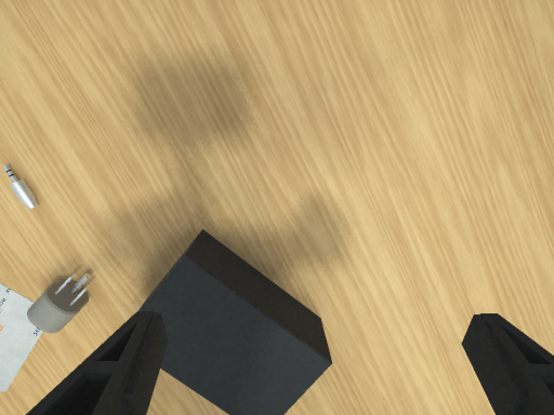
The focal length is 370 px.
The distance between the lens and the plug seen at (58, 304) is 25.6 centimetres.
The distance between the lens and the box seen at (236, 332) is 23.2 centimetres.
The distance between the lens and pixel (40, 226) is 27.6 centimetres.
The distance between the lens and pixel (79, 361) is 30.0 centimetres.
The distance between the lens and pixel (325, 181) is 27.2 centimetres.
